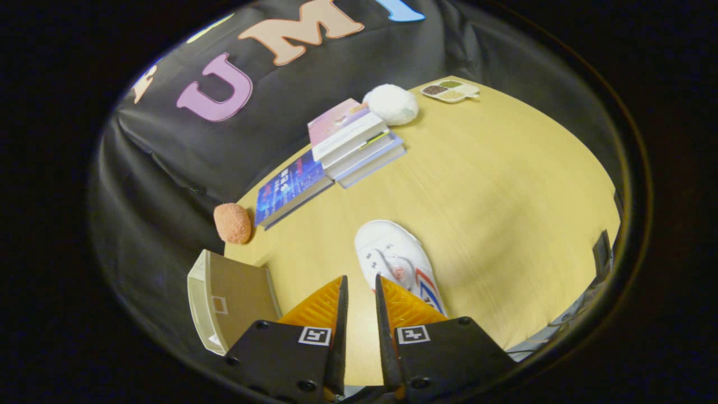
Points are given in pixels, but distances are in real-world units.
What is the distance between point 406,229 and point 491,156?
22.5 centimetres

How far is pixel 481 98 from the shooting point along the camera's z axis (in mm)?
340

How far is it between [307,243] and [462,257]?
29.8 centimetres

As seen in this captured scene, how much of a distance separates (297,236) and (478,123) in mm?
508

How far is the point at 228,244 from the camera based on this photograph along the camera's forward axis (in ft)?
1.861

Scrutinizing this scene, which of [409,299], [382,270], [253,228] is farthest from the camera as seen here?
[253,228]

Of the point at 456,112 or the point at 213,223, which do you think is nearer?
the point at 456,112

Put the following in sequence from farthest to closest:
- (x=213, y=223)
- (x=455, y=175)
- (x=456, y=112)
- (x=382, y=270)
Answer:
(x=213, y=223), (x=456, y=112), (x=455, y=175), (x=382, y=270)

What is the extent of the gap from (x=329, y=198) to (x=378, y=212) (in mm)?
130

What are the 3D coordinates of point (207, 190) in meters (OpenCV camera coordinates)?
(-0.795, -0.111, 0.683)

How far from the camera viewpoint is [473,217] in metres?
0.241

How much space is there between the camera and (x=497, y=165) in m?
0.254

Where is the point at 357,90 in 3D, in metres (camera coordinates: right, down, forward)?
(-0.025, -0.491, 0.532)

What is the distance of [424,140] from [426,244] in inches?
9.92

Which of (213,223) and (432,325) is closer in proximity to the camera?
(432,325)

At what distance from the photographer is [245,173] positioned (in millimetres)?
717

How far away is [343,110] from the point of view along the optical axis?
43.1 cm

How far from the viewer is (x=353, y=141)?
1.070ft

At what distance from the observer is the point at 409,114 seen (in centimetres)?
35.6

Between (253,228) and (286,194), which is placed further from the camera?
(253,228)

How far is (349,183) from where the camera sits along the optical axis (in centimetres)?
38.4

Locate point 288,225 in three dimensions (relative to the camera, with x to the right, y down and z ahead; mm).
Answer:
(-187, 45, 426)

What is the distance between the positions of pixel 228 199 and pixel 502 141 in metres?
1.120
